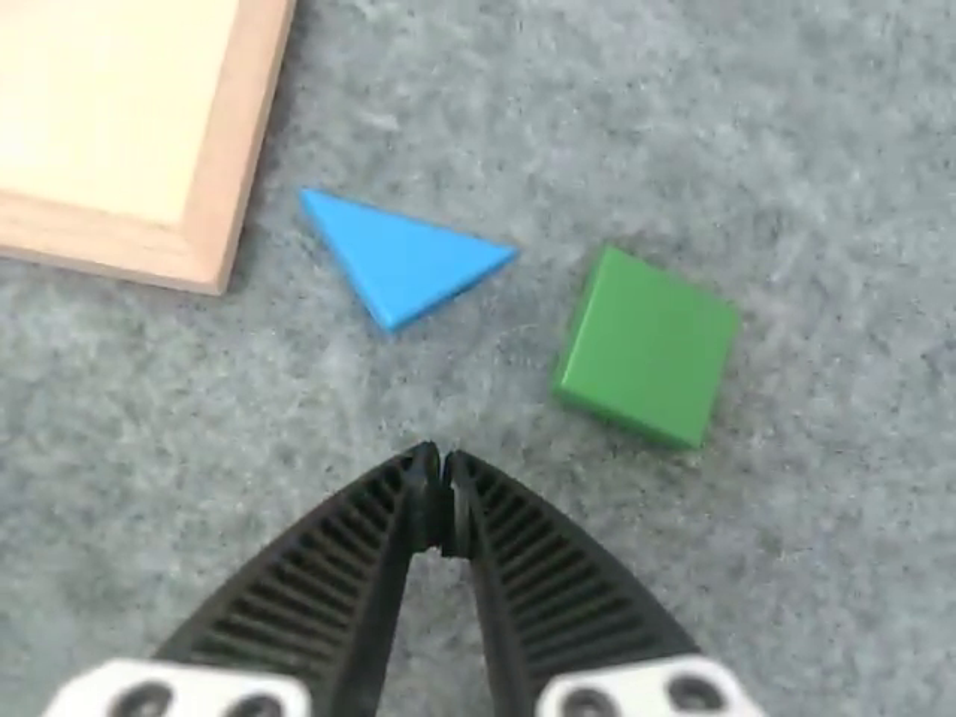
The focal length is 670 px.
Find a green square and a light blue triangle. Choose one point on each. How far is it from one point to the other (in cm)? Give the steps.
Green square: pixel (649, 345), depth ≈ 15.2 cm
Light blue triangle: pixel (401, 259), depth ≈ 14.4 cm
Difference across the image ≈ 5.8 cm
Depth difference = 15.2 - 14.4 = 0.8 cm
Straight-line distance = sqrt(difference across the image^2 + depth difference^2) = sqrt(5.8^2 + 0.8^2) = 5.9 cm
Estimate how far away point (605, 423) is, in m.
0.157
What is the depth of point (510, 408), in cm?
15.2
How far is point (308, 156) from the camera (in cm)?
15.2
